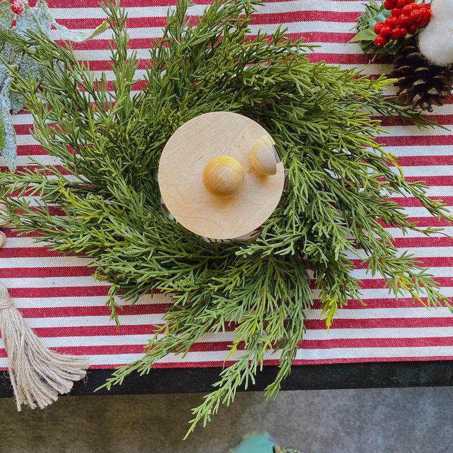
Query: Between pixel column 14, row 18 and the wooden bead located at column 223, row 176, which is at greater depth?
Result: My answer is pixel column 14, row 18.
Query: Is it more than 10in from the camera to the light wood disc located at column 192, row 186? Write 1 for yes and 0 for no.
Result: 1
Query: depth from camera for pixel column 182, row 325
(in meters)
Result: Maybe 0.539m.
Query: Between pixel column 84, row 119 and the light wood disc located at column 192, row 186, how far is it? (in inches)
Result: They're about 4.5in apart.
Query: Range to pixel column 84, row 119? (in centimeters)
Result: It's roughly 52.6cm from the lens.
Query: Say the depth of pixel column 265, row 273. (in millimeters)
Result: Depth: 539mm.
